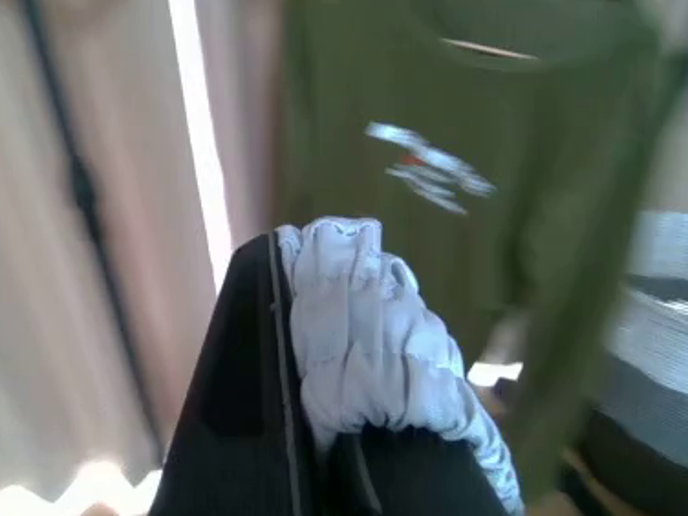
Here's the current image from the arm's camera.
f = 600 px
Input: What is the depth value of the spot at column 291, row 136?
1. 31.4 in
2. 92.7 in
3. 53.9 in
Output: 1
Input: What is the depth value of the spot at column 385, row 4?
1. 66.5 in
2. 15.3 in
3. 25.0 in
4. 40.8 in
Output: 3
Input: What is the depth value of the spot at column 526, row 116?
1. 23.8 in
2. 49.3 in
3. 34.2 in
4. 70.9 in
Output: 1
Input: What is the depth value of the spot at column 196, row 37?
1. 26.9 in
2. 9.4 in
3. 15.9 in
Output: 1
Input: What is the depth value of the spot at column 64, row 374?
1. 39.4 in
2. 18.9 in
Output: 1
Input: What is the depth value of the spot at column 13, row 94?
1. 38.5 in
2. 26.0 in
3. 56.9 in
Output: 2
